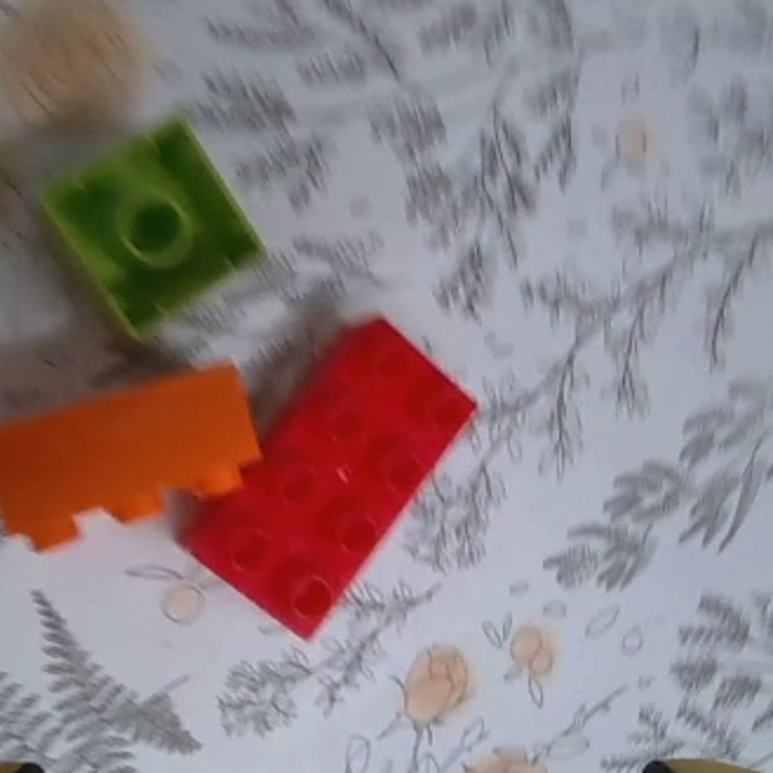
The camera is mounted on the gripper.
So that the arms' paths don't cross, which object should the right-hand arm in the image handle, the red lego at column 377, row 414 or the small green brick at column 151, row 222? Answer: the red lego
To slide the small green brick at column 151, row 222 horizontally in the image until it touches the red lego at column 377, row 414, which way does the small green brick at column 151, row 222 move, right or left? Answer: right
